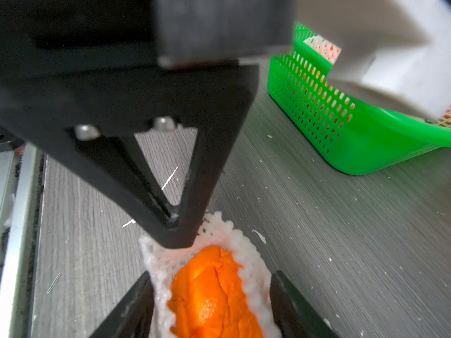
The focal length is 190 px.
If you covered the right half of this photo with your hand, would most of the green basket seen at (364,138) still be visible? Return JSON.
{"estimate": "no"}
Of the two upright gridlines in a rule-of-thirds overlay, which one, left or right, is more distant from the green basket seen at (364,138)? Return JSON.
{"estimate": "left"}
